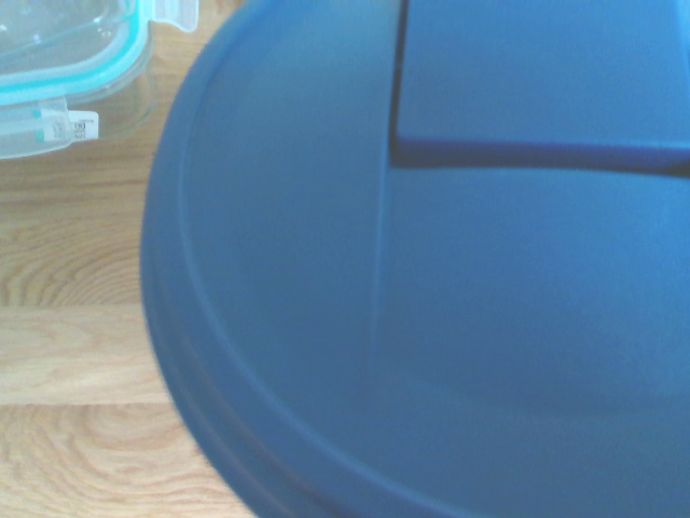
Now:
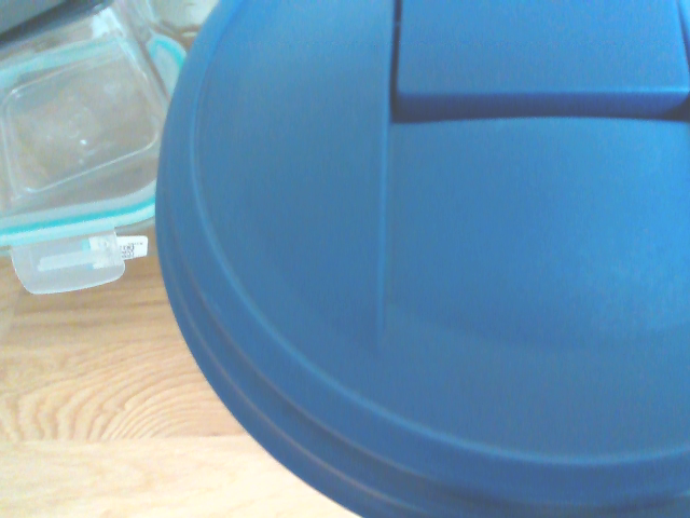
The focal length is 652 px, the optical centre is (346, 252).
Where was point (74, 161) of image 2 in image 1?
[25, 35]
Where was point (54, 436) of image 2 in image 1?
[5, 303]
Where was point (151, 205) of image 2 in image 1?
[104, 73]
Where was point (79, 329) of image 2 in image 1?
[31, 207]
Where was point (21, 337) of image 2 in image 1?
out of view
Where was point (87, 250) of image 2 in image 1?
[36, 117]
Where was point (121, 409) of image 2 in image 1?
[71, 279]
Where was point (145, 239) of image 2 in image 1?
[96, 115]
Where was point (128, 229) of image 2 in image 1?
[79, 101]
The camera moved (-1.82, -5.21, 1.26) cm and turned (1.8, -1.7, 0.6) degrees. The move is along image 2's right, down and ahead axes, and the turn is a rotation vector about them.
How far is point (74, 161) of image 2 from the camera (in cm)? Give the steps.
Same point in image 1: (25, 35)
Lens distortion: small
With the camera's turn undone = (25, 35) rotated by (-1.8, 1.7, -0.6) degrees = (50, 64)
Shift in y = 64 − 161 = -97 px
Pixels from centre = 64 − 252 = -188 px
Depth = (focal length × move down − pixels from centre × move ahead) ÷ shift = (652 × (-5.21) − (-188) × 1.26) ÷ (-97) = (-3396.92 − (-236.88)) ÷ (-97) = -3160.04 ÷ (-97) = 32.6 cm
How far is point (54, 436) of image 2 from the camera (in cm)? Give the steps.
Same point in image 1: (5, 303)
Lens distortion: small
With the camera's turn undone = (5, 303) rotated by (-1.8, 1.7, -0.6) degrees = (29, 326)
Shift in y = 326 − 436 = -110 px
Pixels from centre = 326 − 252 = 74 px
Depth = (focal length × move down − pixels from centre × move ahead) ÷ shift = (652 × (-5.21) − 74 × 1.26) ÷ (-110) = (-3396.92 − 93.24) ÷ (-110) = -3490.16 ÷ (-110) = 31.7 cm
